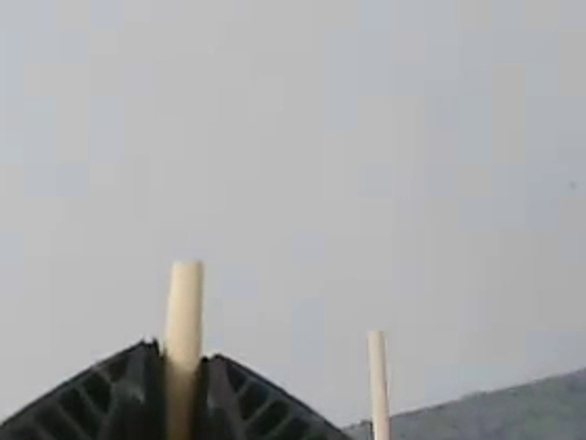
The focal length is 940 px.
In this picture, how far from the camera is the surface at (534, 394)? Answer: 59.6 cm
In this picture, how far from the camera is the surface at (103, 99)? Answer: 52.7 cm
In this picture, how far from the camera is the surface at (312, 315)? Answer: 60.0 cm
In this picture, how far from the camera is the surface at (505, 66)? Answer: 52.1 cm
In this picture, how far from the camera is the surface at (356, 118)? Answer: 53.5 cm
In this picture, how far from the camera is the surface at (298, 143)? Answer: 54.2 cm
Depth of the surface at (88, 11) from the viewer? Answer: 50.3 cm
